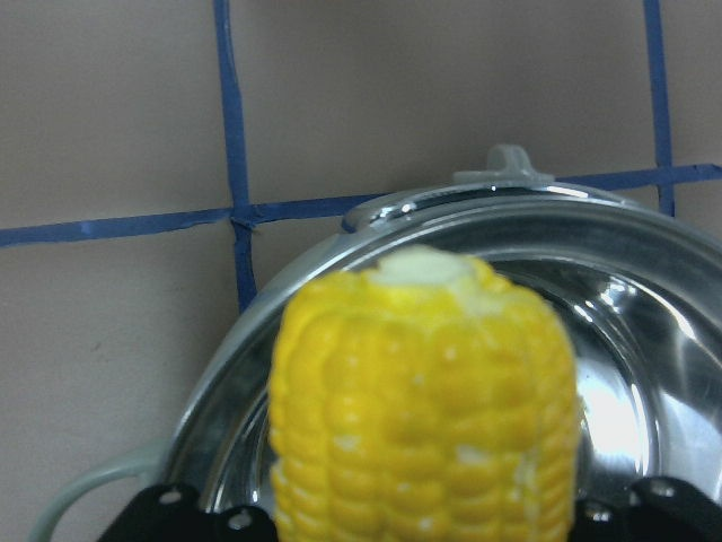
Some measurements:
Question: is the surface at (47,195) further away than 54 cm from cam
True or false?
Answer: false

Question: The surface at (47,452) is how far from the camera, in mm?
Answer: about 275 mm

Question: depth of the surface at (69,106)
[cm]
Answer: about 26.8 cm

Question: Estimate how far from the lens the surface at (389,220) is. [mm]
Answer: about 160 mm

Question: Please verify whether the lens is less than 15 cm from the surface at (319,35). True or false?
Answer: false

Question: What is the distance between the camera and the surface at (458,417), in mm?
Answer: about 96 mm

